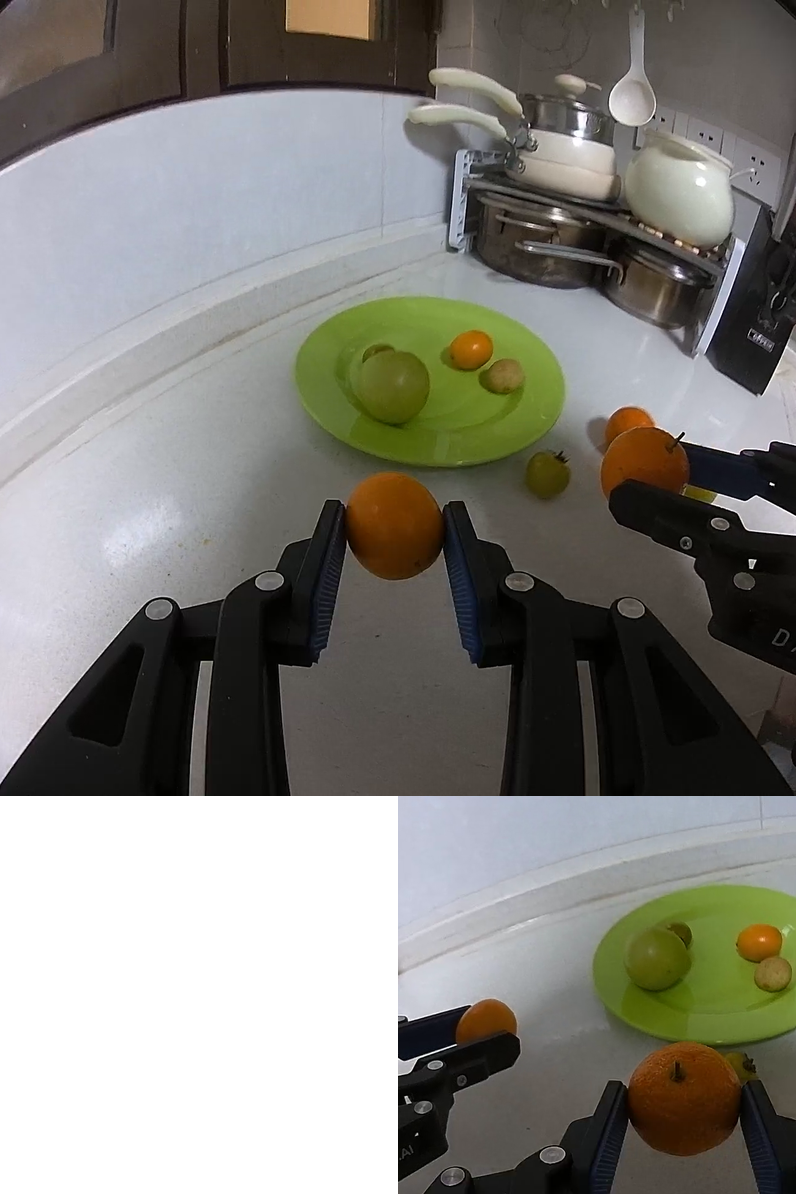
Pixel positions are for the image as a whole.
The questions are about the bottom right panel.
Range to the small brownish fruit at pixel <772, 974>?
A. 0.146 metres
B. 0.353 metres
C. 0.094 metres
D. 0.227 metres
D
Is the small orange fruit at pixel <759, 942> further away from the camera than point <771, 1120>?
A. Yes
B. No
A
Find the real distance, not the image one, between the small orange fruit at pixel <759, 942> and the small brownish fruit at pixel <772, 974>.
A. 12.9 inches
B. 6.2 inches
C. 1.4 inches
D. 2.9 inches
C
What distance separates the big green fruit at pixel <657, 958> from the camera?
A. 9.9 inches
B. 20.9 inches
A
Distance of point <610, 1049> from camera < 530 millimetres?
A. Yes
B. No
A
